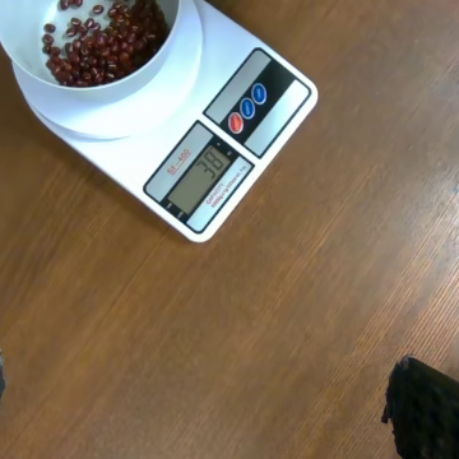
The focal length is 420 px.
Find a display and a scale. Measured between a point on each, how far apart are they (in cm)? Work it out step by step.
Display: pixel (211, 165), depth ≈ 31.2 cm
Scale: pixel (185, 140), depth ≈ 31.1 cm
Difference across the image ≈ 2.6 cm
Depth difference = 31.2 - 31.1 = 0.1 cm
Total distance = sqrt(difference across the image^2 + depth difference^2) = sqrt(2.6^2 + 0.1^2) = 2.6 cm
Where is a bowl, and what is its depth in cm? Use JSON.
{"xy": [13, 21], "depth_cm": 27.3}
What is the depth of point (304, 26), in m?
0.340
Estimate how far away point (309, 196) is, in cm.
32.5
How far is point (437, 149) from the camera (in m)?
0.324
